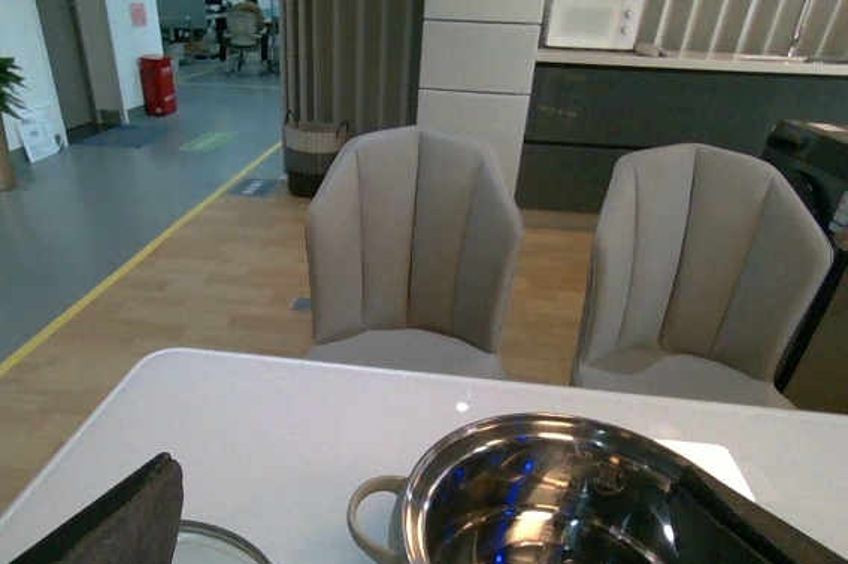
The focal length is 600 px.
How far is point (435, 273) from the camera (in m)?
1.430
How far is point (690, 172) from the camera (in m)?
1.249
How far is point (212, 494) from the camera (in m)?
0.597
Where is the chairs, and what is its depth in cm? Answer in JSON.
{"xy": [412, 242], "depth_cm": 141.8}
